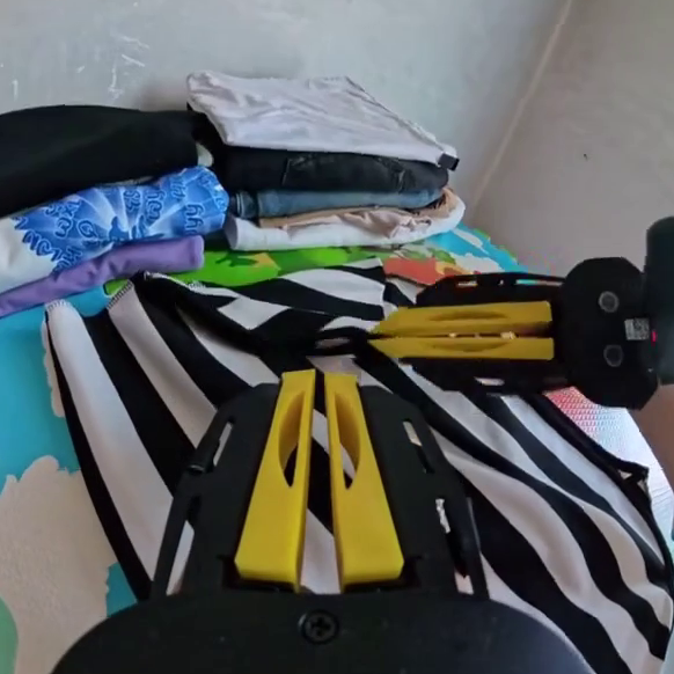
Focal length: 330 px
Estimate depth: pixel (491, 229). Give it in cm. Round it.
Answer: 172 cm.
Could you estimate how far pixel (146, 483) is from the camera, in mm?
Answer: 182 mm.
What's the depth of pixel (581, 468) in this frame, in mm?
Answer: 310 mm.
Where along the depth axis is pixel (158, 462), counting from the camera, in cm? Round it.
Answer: 20 cm.
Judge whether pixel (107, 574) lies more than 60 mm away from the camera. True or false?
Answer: True.
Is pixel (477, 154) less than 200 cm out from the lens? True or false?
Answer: True.
